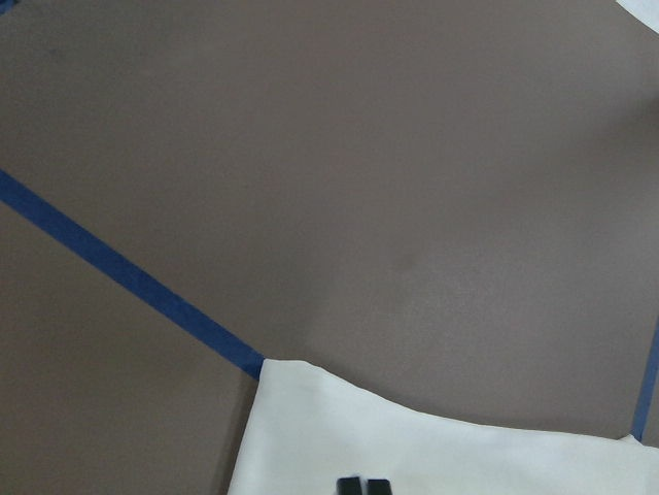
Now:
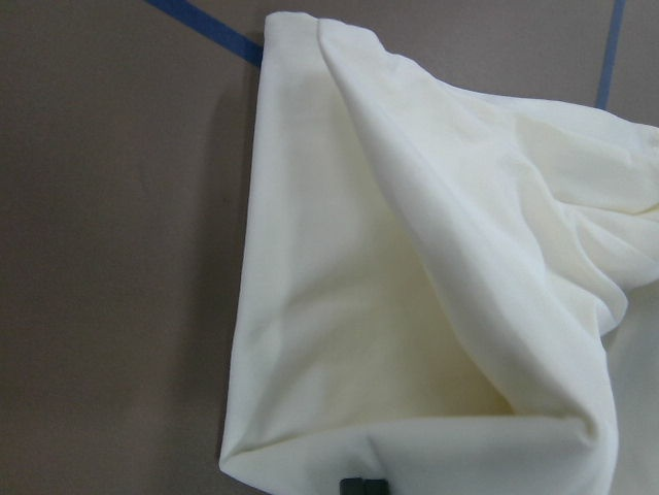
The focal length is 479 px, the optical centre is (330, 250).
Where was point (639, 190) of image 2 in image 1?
out of view
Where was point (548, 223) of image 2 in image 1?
out of view
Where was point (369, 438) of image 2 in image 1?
out of view
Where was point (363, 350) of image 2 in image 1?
out of view
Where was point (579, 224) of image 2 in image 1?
out of view
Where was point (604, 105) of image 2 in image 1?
[646, 417]
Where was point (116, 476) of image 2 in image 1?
out of view
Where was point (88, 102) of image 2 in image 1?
[74, 426]
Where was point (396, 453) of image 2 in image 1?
out of view
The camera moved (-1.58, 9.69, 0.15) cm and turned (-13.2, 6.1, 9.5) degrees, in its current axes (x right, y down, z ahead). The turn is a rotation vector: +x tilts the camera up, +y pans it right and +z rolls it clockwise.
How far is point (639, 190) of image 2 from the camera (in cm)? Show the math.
Same point in image 1: out of view, so can't triangulate
Depth ≈ 27.5 cm
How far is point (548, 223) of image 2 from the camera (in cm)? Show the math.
Same point in image 1: out of view, so can't triangulate
Depth ≈ 24.3 cm
